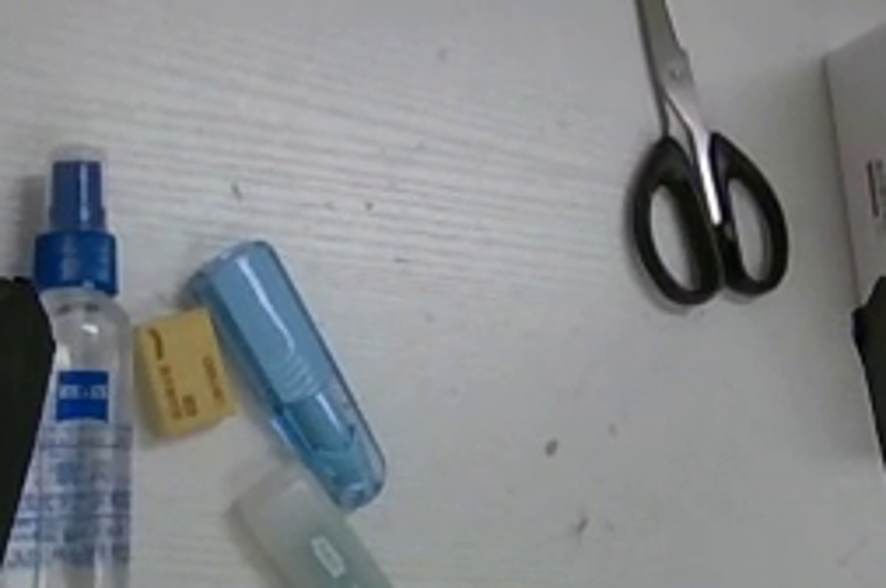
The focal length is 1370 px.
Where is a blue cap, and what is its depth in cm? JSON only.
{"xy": [267, 330], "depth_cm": 39.8}
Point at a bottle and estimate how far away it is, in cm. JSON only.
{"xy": [71, 519], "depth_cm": 34.5}
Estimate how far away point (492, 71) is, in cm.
47.4
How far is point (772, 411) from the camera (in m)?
0.490
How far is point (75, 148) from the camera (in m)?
0.398
